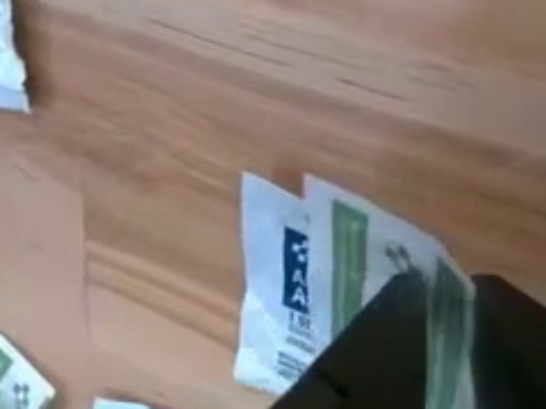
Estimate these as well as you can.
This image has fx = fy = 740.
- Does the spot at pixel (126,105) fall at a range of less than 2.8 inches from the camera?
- nope
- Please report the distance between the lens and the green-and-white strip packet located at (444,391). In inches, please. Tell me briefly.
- The range from the camera to the green-and-white strip packet located at (444,391) is 5.2 inches.
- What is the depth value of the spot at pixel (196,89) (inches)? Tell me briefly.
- From where the picture was taken, the spot at pixel (196,89) is about 5.5 inches away.
